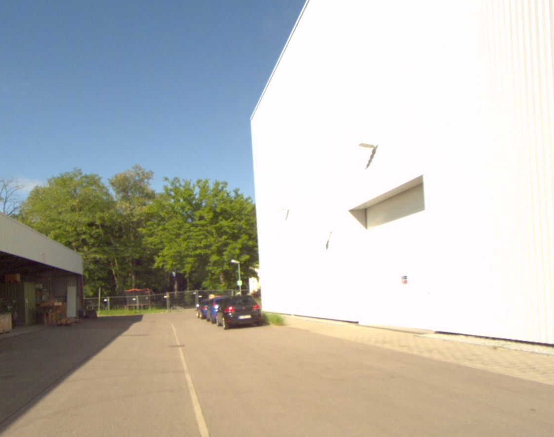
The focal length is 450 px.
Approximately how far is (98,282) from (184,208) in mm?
12633

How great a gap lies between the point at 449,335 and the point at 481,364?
10.7 ft

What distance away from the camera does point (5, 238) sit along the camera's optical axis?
59.1 feet

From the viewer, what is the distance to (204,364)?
10.6m

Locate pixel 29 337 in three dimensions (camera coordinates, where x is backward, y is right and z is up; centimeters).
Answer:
(-1786, -1120, -517)

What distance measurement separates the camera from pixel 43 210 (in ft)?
145

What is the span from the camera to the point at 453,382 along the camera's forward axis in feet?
25.1

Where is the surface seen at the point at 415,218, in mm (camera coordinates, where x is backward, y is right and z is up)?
(-15471, 3943, -119)

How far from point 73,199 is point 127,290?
11920 mm

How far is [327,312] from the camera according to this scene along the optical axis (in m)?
20.7

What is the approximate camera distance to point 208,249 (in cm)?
5002

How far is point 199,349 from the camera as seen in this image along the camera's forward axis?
13972 mm

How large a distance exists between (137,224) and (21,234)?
137ft

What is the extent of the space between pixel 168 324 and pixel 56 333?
322 inches

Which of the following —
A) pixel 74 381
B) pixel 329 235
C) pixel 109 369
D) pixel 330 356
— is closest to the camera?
pixel 74 381

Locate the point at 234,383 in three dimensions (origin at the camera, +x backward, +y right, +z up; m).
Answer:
(-8.26, -0.82, -3.10)

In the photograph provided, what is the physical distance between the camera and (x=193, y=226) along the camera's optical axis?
53742 millimetres

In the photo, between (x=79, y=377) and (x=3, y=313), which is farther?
(x=3, y=313)

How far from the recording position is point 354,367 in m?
9.29

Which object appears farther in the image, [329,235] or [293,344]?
[329,235]

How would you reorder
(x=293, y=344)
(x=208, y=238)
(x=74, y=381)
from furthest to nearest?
(x=208, y=238) > (x=293, y=344) > (x=74, y=381)

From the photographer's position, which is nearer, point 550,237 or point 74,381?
point 74,381

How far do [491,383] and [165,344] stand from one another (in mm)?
10786
